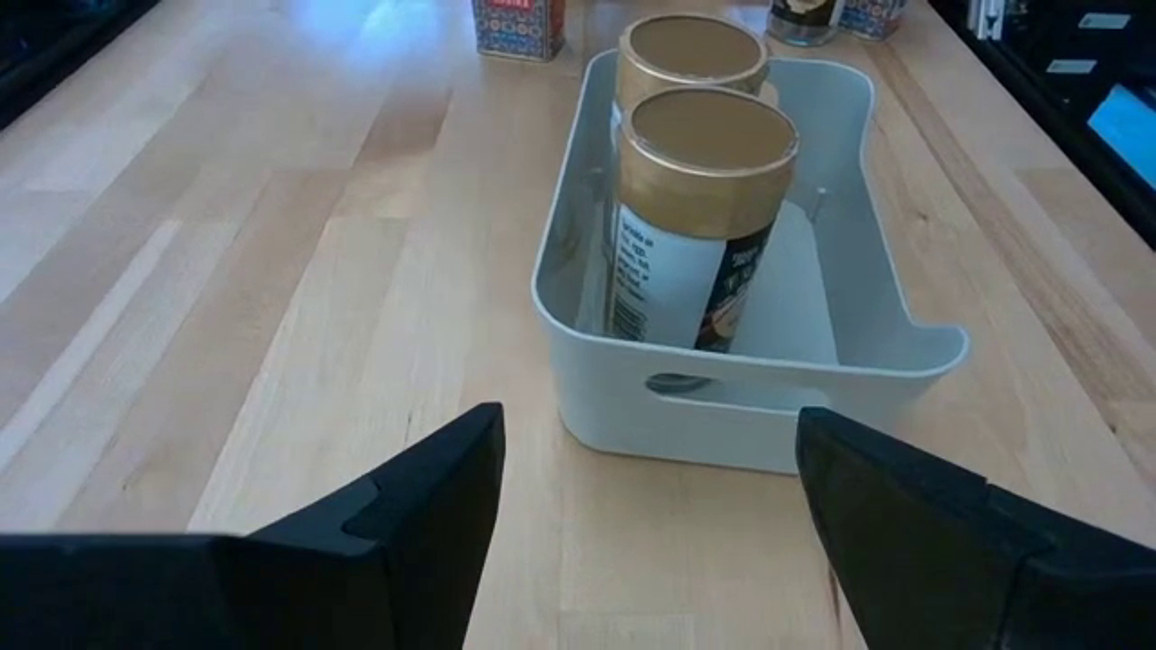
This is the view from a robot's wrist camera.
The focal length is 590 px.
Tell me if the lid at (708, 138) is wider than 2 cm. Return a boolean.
true
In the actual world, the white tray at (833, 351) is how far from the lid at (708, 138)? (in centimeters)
Somewhere around 13.7 cm.
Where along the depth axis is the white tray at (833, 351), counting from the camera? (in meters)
0.275 m from the camera.
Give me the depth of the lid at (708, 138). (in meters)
The lid at (708, 138) sits about 0.188 m away.
